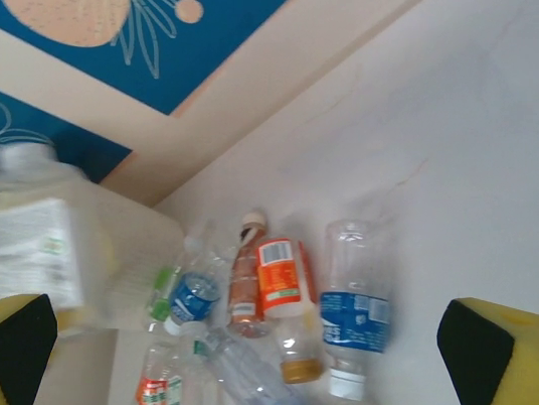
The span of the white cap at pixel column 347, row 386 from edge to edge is 3.0 centimeters.
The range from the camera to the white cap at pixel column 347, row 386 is 34.4 centimeters.
